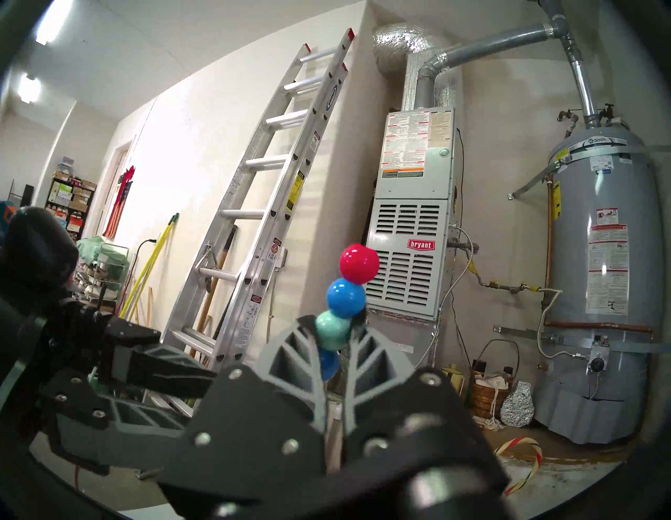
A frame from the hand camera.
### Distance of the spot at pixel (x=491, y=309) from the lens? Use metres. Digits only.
1.52

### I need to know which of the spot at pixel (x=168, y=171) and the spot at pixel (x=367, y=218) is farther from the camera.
spot at pixel (x=168, y=171)

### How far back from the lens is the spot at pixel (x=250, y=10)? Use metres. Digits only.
1.78

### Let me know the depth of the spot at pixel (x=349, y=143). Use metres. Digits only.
1.55

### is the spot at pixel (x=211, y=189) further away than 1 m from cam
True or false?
True

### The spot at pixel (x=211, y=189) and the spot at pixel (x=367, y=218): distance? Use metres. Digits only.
1.17

